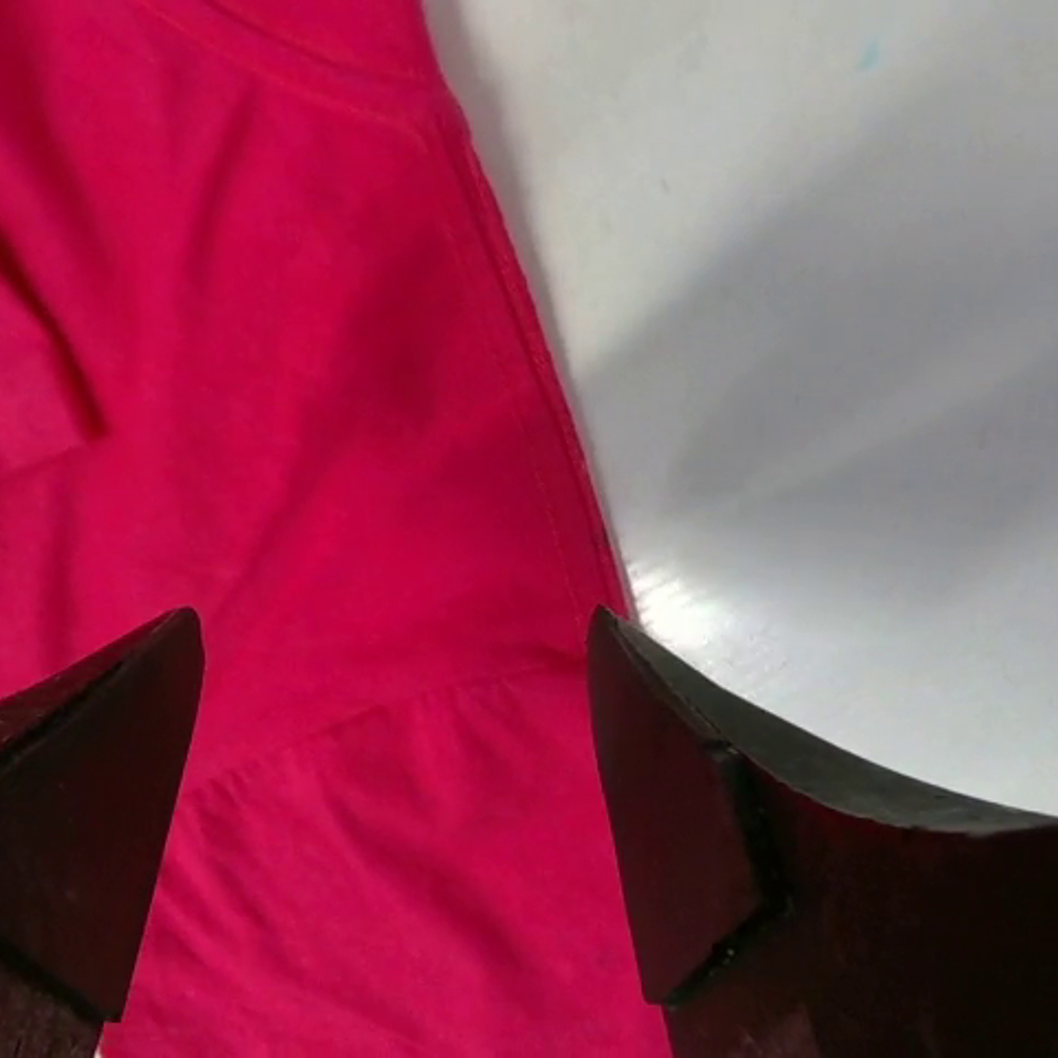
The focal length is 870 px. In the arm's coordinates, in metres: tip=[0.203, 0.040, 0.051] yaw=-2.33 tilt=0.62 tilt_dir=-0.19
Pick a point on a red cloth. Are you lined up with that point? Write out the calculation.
Red cloth: pixel (117, 309)
Spot straight below the gripper: (467, 549)
Error right in the picture ~ -0.080 m
Error up in the picture ~ 0.047 m
Picture right, in the arm's axes = (cos(yaw), sin(yaw)) = (cos(-2.33), sin(-2.33)) = (-0.688, -0.725)
Picture up, in the arm's axes = (-sin(yaw), cos(yaw)) = (0.725, -0.688)
Move = error right * picture right + error up * picture up = -0.080 * (-0.688, -0.725) + 0.047 * (0.725, -0.688) = (0.089, 0.026) m
Goal = tip + move = (0.203, 0.040) + (0.089, 0.026) = (0.292, 0.066) m
Distance to move = sqrt(0.089**2 + 0.026**2) = 0.093 m
Lined up (within 0.02 m)? 0.093 >= 0.02, so no
